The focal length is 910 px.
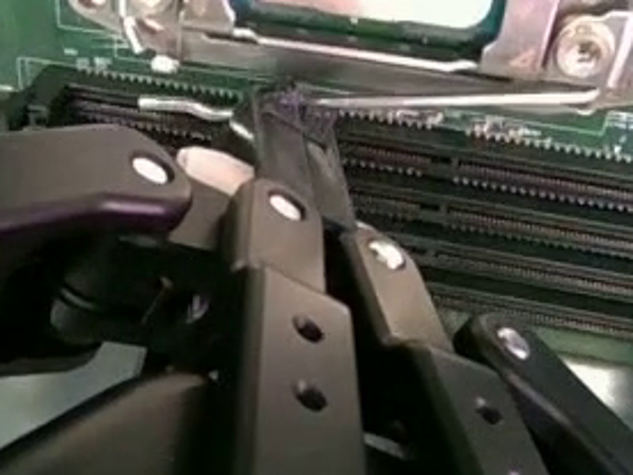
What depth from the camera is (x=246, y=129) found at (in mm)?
138

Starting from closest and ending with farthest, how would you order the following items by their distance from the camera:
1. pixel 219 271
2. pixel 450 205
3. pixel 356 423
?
pixel 356 423, pixel 219 271, pixel 450 205

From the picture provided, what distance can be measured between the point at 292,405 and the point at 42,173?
0.04m

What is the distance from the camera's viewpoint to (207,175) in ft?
0.40

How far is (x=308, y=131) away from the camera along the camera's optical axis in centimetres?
14.5

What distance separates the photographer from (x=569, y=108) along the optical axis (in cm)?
15.4

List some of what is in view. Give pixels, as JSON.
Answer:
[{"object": "thin wire lever", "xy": [480, 97]}]

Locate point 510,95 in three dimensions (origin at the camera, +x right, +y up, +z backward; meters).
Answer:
(0.032, 0.024, -0.153)

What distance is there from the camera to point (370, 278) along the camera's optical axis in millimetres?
119

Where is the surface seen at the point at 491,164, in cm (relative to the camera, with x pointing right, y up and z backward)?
(3.0, 1.3, -16.4)

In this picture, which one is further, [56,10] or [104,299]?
[56,10]

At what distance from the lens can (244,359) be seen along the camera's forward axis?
8.5 centimetres

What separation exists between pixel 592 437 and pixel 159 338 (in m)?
0.05

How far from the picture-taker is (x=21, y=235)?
0.304ft

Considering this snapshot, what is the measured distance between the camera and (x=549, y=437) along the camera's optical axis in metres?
0.11

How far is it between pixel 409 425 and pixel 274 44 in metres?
0.07

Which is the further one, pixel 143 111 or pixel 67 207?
pixel 143 111

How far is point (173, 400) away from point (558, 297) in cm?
11.1
